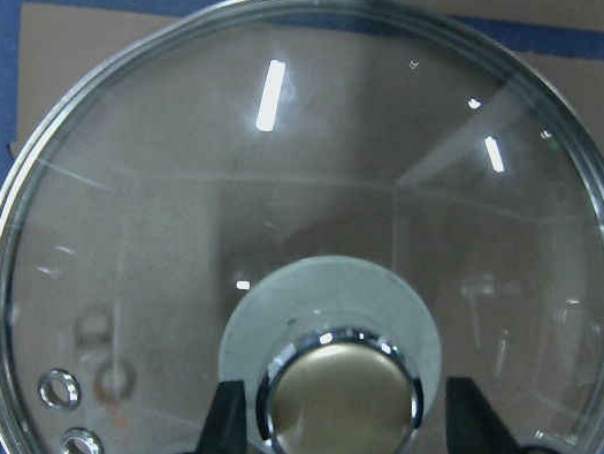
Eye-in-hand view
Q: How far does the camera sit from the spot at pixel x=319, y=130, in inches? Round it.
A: 8 inches.
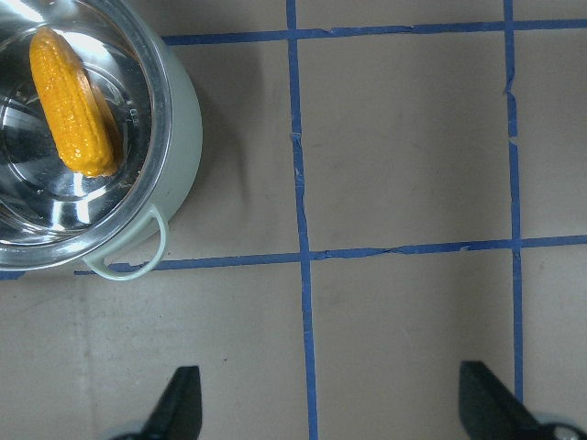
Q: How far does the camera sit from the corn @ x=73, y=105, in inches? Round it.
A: 14 inches.
